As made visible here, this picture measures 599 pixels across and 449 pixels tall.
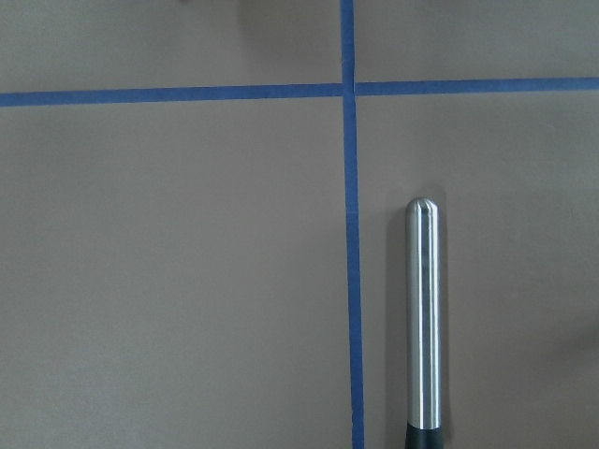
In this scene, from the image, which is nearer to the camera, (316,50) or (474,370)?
(316,50)

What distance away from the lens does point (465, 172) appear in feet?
1.107

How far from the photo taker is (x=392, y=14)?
1.072 ft

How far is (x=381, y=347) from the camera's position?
345 millimetres

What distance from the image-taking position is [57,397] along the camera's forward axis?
0.339 meters

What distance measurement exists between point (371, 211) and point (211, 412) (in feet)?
0.663

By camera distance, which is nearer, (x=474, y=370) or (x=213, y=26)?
(x=213, y=26)

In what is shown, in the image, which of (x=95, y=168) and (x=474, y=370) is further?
(x=474, y=370)

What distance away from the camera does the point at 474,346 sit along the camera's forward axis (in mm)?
348

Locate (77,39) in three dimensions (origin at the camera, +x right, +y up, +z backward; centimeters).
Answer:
(-16.4, 13.8, -32.0)

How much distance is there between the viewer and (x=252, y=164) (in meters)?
0.331

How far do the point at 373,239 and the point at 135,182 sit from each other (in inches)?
7.37

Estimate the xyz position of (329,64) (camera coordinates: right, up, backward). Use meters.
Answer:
(0.023, 0.123, -0.328)

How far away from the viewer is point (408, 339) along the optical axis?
1.107 ft

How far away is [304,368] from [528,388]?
183mm

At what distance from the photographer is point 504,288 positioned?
1.133 feet

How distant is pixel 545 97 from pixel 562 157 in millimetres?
49

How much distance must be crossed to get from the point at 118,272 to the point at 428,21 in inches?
11.93

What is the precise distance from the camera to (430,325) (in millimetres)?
331

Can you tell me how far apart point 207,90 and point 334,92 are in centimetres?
9.6

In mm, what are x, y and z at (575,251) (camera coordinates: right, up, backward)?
(219, -19, -345)
